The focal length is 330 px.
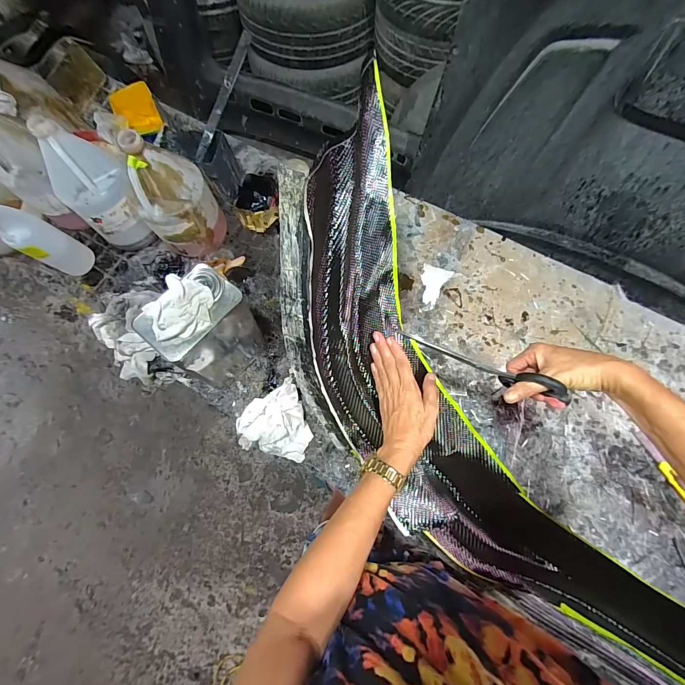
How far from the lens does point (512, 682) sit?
25.1 centimetres

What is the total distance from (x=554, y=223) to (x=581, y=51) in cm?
52.2

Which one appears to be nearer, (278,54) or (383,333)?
(383,333)

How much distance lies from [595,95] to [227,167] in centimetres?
111.4

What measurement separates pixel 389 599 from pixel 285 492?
1.11 metres

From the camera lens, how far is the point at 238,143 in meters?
0.93

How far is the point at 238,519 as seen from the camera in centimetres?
136.7

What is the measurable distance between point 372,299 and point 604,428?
557 millimetres

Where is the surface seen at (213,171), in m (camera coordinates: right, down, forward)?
(-0.295, -0.394, 0.767)

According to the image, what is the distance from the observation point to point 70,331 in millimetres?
1654

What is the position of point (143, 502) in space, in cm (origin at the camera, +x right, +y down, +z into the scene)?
(-85.0, 68.5, 142.8)

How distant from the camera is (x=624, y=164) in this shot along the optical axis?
1110 millimetres

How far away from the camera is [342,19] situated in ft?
4.67

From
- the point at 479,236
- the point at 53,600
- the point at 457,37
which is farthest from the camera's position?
the point at 53,600

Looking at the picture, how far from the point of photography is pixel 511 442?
0.66 meters

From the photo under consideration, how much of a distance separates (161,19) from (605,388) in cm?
212.5

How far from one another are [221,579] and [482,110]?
198.6 centimetres

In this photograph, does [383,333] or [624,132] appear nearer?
[383,333]

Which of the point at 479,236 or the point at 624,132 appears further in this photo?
the point at 624,132

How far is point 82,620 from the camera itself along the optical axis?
1.34 m

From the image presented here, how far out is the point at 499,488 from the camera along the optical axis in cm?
54.2

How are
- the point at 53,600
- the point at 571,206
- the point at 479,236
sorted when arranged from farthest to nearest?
1. the point at 53,600
2. the point at 571,206
3. the point at 479,236

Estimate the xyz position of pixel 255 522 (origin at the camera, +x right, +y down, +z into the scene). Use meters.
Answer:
(-0.354, 0.734, 1.359)
